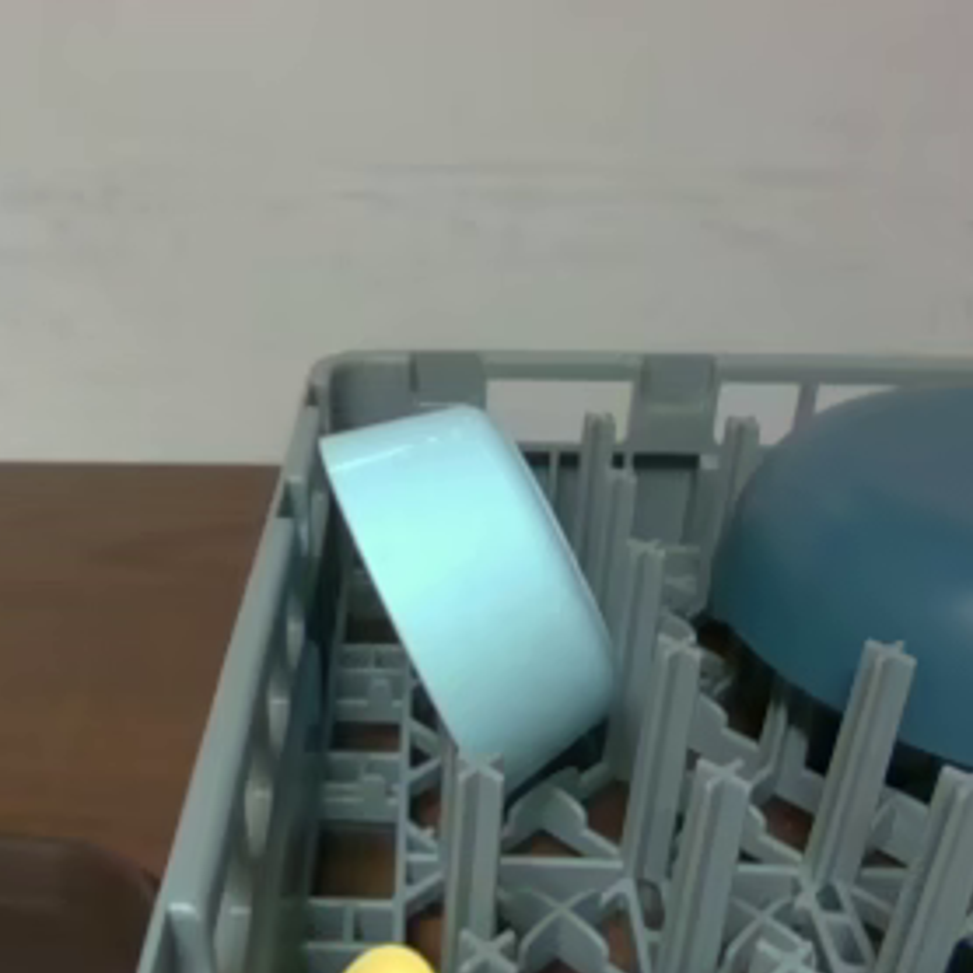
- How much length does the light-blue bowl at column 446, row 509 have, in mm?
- 99 mm
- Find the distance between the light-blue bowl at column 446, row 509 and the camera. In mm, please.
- 292 mm
